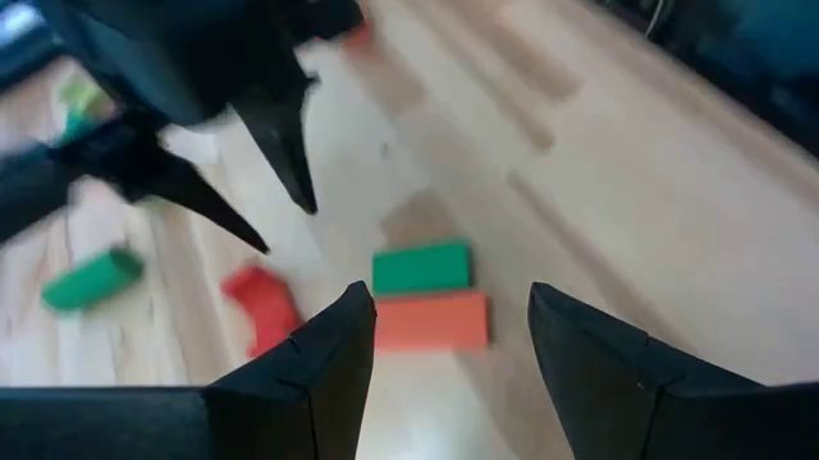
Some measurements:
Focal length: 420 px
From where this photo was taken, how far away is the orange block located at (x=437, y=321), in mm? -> 237
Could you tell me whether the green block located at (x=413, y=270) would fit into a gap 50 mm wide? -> Yep
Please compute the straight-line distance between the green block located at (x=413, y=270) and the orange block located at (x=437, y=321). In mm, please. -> 35
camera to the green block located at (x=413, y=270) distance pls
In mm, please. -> 254
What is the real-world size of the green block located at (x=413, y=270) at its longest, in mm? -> 61
